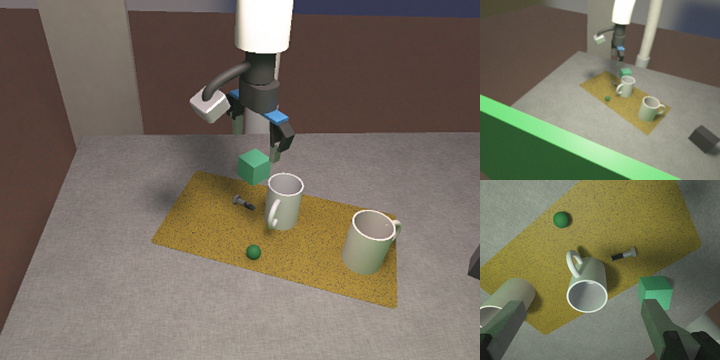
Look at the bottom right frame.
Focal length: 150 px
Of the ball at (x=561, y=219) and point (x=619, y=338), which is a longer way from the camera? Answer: Point (x=619, y=338).
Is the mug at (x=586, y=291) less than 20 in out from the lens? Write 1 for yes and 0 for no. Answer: 1
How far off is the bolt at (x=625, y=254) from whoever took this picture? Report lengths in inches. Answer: Approx. 11.1 in.
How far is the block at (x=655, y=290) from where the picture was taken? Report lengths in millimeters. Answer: Approx. 277 mm.
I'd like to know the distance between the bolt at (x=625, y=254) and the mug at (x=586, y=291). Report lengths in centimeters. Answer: Approx. 10.6 cm.
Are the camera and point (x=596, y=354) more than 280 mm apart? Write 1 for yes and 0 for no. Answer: 1
